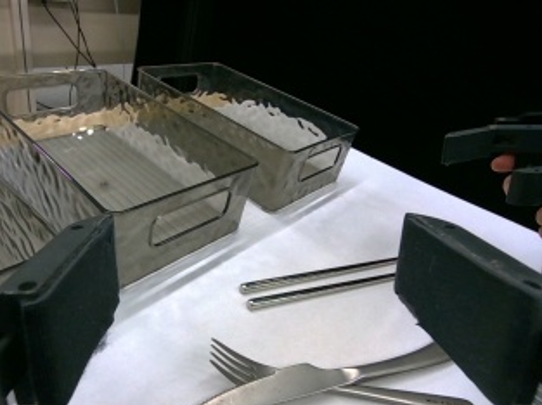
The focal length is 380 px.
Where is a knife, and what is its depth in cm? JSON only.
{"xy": [298, 381], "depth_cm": 24.0}
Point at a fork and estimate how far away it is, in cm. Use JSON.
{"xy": [243, 369], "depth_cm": 24.8}
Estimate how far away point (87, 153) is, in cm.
43.5
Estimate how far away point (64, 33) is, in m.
1.54
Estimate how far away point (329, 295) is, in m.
0.33
